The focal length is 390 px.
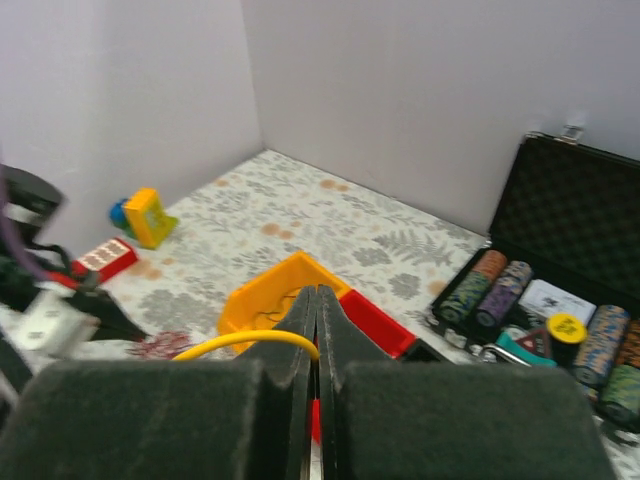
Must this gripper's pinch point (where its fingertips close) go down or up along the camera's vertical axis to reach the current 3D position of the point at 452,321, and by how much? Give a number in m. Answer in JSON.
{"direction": "down", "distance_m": 0.097}

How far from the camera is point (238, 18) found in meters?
0.860

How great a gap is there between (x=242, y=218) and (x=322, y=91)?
323 mm

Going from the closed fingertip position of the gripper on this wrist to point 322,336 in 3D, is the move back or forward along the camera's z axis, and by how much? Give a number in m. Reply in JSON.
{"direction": "back", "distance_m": 0.055}

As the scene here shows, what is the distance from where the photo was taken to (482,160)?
2.290 feet

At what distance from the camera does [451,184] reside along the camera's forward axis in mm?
768

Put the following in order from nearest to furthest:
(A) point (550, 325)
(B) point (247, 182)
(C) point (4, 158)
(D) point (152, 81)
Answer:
1. (A) point (550, 325)
2. (C) point (4, 158)
3. (D) point (152, 81)
4. (B) point (247, 182)

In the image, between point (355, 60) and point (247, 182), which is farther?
point (247, 182)

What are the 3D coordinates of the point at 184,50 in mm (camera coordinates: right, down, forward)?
(-282, -402, 808)

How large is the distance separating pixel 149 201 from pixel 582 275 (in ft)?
2.518

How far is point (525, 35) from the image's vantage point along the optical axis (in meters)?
0.552

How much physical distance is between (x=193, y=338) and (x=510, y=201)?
0.570 metres

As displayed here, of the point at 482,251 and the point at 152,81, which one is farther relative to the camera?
the point at 152,81

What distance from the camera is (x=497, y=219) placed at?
27.13 inches

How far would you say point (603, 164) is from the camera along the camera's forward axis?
0.544 m

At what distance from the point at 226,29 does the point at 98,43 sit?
273mm

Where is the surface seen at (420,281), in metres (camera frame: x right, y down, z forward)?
(0.178, 0.066, 0.697)

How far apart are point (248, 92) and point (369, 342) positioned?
0.985m

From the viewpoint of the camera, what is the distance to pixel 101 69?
71.5cm

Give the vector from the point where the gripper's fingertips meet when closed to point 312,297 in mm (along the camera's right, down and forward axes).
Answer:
(-1, -2, -21)

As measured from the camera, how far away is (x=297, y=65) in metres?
0.847

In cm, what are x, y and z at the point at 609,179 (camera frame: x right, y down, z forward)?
(40.8, -9.1, 54.7)

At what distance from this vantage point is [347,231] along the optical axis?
806 millimetres

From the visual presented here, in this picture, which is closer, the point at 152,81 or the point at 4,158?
the point at 4,158

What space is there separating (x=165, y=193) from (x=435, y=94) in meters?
0.639

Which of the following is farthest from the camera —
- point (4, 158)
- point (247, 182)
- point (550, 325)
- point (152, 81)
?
point (247, 182)

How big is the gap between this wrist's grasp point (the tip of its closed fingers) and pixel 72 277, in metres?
0.347
